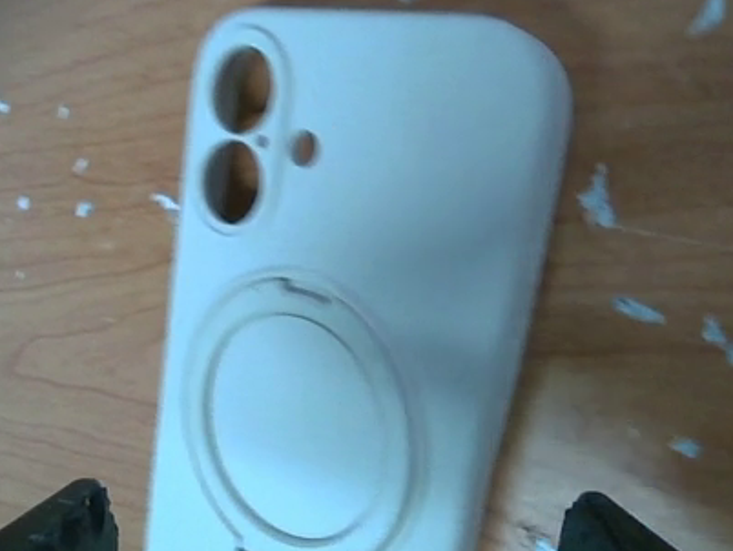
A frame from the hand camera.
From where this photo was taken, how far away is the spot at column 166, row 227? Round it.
7 in
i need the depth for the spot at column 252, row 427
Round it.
6 in
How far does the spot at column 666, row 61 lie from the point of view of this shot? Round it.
4 in
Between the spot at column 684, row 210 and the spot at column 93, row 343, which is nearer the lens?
the spot at column 684, row 210
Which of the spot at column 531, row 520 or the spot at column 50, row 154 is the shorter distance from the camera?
the spot at column 531, row 520
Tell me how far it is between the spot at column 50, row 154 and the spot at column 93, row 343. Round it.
2 in
